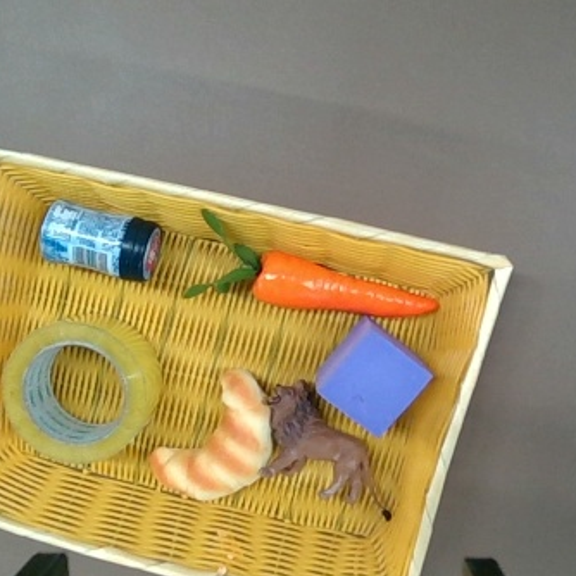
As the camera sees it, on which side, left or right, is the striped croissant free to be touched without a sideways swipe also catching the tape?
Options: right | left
right
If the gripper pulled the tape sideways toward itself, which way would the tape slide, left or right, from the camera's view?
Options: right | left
right
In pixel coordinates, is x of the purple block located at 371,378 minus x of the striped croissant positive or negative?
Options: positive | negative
positive
